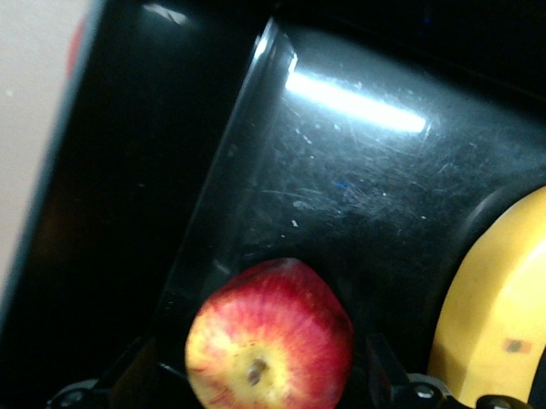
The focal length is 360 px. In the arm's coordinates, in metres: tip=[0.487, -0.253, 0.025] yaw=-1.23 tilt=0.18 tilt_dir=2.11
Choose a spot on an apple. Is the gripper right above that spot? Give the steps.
Apple: at (269, 344)
Where the gripper would land: (263, 343)
Offset right in the image ≈ 0.010 m
Offset up in the image ≈ 0.016 m
Image right, in the arm's axes = (cos(yaw), sin(yaw)) = (cos(-1.23), sin(-1.23)) = (0.334, -0.942)
Image up, in the arm's axes = (-sin(yaw), cos(yaw)) = (0.942, 0.334)
Move = offset right × image right + offset up × image up = 0.010 × (0.334, -0.942) + 0.016 × (0.942, 0.334) = (0.018, -0.004) m
New position = tip + move = (0.487, -0.253) + (0.018, -0.004) = (0.505, -0.257) m
Length of the move = √(0.018² + (-0.004)²) = 0.018 m
Lined up (within 0.02 m)? 0.018 < 0.02, so yes
